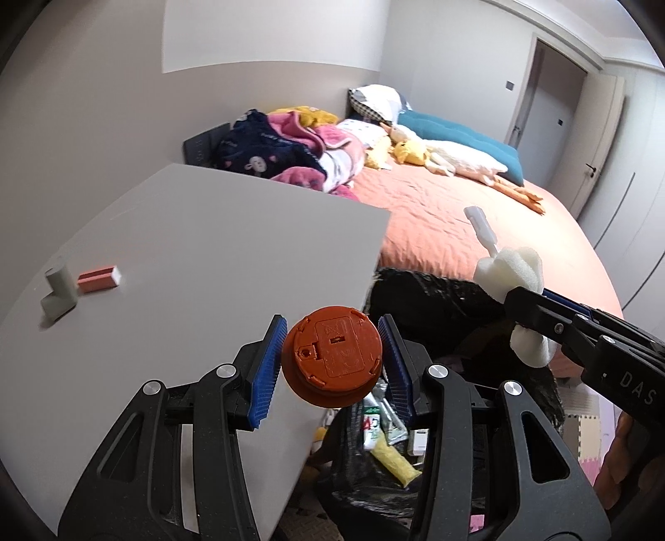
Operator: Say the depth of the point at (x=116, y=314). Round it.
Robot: 20 cm.
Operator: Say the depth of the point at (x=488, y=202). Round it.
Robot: 114 cm.
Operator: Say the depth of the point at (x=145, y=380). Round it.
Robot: 17 cm.
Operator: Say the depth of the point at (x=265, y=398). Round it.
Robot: 8 cm.
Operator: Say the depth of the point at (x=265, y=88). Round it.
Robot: 67 cm.
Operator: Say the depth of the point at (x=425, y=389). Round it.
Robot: 7 cm.
